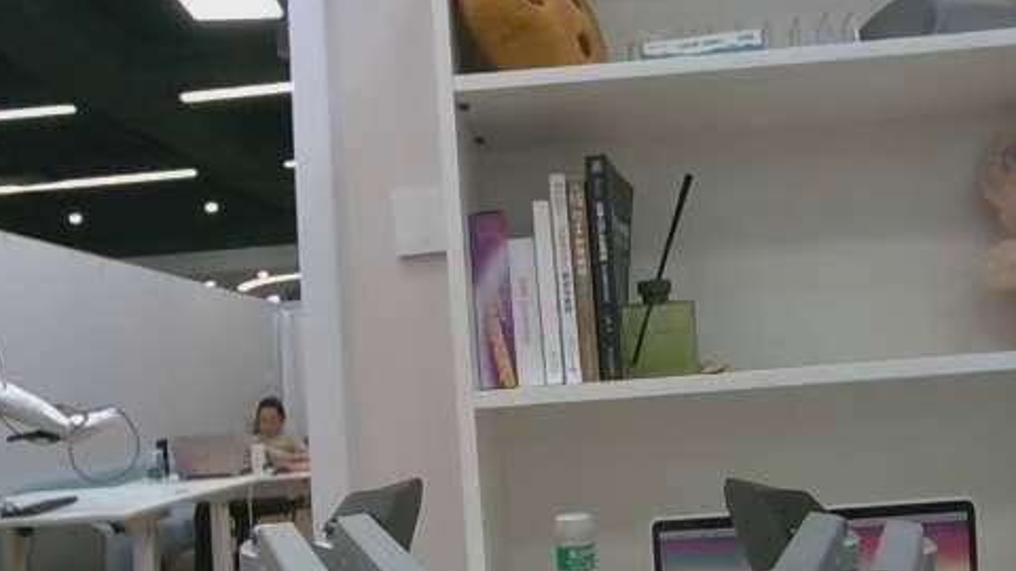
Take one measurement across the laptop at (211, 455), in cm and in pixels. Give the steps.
Actual span ≈ 42.3 cm
Opposite edges: (170, 458), (246, 454)
Apparent span = √((246 - 170)² + (458 - 454)²) = 76 px
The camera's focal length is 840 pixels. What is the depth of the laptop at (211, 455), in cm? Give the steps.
Depth = focal length × actual span / apparent span = 840 × 42.3 / 76 = 467.5 cm
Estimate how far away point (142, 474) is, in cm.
458.7
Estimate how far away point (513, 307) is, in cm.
94.1
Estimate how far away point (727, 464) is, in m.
1.08
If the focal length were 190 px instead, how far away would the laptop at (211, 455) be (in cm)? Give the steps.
Depth = focal length × actual span / apparent span = 190 × 42.3 / 76 = 105.7 cm
